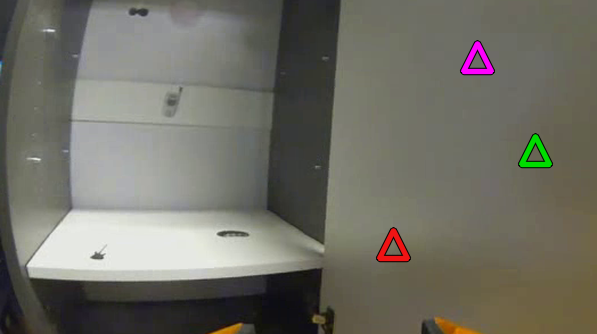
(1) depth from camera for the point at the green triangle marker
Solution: About 19.2 centimeters
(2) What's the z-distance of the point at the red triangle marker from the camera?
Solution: About 32.1 centimeters
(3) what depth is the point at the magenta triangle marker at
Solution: About 22.9 centimeters
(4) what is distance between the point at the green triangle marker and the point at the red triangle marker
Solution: About 17.0 centimeters
